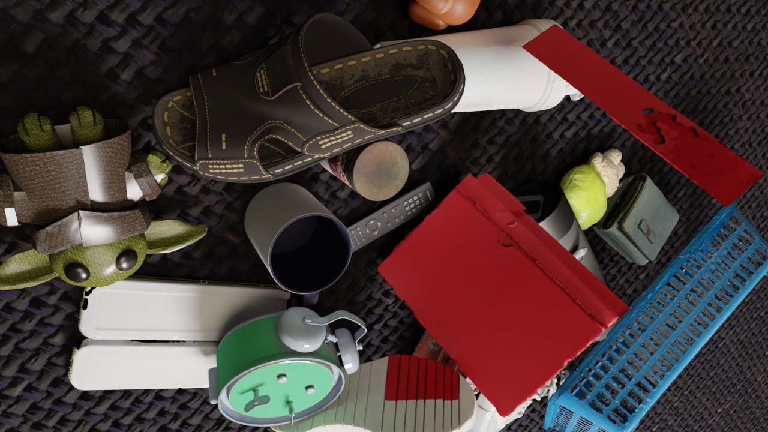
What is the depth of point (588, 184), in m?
0.701
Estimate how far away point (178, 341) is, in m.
0.544
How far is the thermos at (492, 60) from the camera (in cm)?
56.2
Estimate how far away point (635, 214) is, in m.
0.758
